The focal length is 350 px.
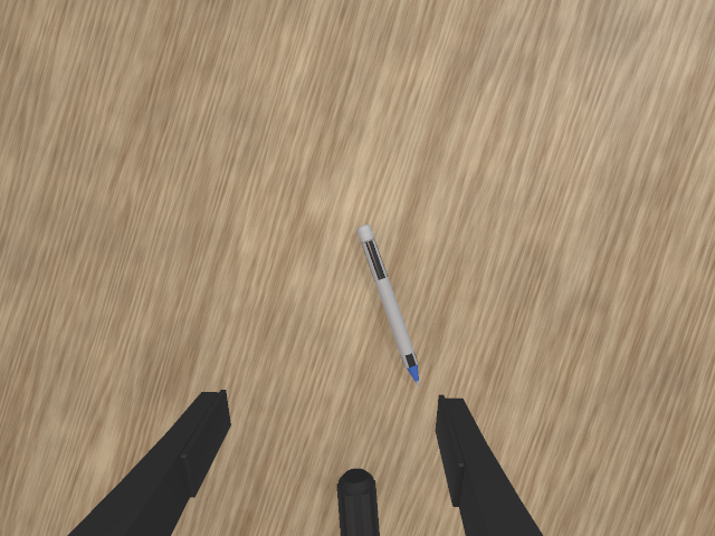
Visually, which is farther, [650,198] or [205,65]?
[205,65]

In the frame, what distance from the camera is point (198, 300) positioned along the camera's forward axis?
0.231m

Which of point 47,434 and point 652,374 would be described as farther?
point 47,434

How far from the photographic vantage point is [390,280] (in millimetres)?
219

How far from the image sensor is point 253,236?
228 mm

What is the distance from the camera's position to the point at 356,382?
22.1 cm

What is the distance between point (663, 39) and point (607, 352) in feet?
0.619

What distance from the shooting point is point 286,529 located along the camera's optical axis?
225 mm

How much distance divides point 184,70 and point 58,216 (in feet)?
0.437

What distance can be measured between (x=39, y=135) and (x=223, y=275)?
16.6cm

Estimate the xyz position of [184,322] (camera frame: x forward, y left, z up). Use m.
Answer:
(0.232, 0.116, -0.036)

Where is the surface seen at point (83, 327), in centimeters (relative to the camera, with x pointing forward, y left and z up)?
(23.8, 18.9, -4.1)

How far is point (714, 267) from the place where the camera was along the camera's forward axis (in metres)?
0.202

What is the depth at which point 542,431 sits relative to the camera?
0.211 meters

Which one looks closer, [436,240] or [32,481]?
[436,240]

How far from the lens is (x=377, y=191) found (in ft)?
0.722

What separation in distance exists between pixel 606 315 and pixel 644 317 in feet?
0.070

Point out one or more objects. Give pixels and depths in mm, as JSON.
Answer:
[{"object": "pen", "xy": [389, 300], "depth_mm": 210}]
